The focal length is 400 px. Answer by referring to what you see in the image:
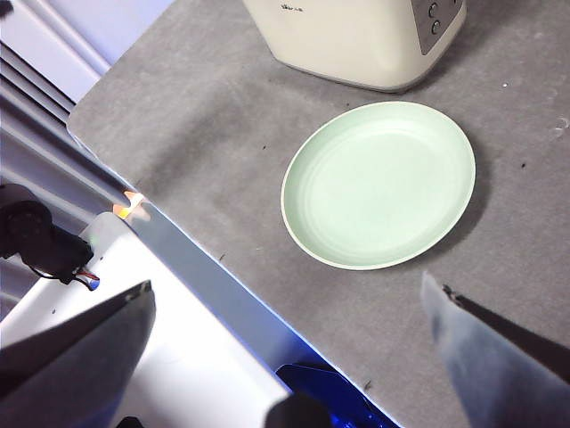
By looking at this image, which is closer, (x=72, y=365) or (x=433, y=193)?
(x=72, y=365)

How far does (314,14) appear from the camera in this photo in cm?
42.3

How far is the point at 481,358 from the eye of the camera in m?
0.102

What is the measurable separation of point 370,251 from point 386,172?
0.090 metres

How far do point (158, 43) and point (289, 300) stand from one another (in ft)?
2.016

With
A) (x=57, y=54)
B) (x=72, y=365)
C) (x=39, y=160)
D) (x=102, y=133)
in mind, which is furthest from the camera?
(x=39, y=160)

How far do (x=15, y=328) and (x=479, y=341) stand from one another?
646 millimetres

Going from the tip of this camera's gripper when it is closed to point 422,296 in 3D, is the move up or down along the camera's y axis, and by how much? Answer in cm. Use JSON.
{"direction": "down", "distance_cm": 4.9}

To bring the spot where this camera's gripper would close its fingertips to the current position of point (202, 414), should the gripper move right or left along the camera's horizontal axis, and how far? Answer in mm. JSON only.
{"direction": "left", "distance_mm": 85}

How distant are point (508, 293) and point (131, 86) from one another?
70.2 cm

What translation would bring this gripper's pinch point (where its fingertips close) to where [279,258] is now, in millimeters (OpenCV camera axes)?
(-14, 24, 307)

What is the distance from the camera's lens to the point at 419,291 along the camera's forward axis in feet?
1.189

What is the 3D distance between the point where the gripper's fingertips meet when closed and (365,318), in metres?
0.257

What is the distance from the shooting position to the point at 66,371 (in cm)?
8.5

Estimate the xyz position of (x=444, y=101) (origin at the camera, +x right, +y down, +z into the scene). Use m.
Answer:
(0.168, -0.123, 0.445)

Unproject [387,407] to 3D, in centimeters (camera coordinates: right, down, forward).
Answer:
(7.8, 15.9, 33.0)

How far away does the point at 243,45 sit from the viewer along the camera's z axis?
2.167 ft

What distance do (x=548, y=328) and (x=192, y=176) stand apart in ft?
1.456

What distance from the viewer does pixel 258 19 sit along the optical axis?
20.01 inches

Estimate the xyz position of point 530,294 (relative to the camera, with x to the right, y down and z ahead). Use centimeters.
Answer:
(19.1, 6.6, 32.4)

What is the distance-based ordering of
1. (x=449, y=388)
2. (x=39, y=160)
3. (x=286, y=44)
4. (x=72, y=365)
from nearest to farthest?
(x=72, y=365) → (x=449, y=388) → (x=286, y=44) → (x=39, y=160)

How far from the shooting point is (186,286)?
18.59 inches

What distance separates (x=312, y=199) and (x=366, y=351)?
0.570 feet

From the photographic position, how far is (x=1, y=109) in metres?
1.287

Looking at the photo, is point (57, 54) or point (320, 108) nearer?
point (320, 108)

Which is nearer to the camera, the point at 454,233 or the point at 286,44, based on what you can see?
the point at 454,233

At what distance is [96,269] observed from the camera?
1.791ft
